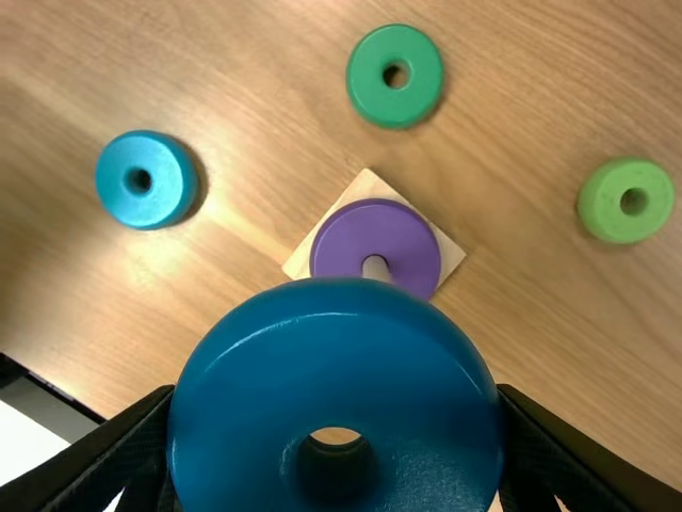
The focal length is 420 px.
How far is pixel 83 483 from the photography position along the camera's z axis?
56 millimetres

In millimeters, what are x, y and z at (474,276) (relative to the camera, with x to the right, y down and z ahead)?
(95, 13, 280)

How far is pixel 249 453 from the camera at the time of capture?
79 mm

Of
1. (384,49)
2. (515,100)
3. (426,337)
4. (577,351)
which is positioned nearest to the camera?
(426,337)

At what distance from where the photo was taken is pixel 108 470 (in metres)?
0.06

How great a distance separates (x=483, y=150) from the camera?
0.27 m

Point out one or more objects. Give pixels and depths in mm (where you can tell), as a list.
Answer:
- purple ring [368,236]
- dark blue ring [331,378]
- peg [375,268]: 218 mm

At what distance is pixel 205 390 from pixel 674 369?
1.129ft

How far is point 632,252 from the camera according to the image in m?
0.28

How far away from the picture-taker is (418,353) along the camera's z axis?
75 millimetres

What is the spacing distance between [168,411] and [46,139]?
0.885 ft

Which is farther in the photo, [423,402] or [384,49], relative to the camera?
[384,49]

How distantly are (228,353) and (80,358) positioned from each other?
284 millimetres

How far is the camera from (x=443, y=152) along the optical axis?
266 mm

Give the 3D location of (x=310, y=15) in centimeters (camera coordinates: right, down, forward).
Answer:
(-1.4, -14.9, 25.3)

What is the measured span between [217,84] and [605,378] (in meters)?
0.33

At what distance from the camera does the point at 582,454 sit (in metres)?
0.06

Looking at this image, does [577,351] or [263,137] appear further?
[577,351]
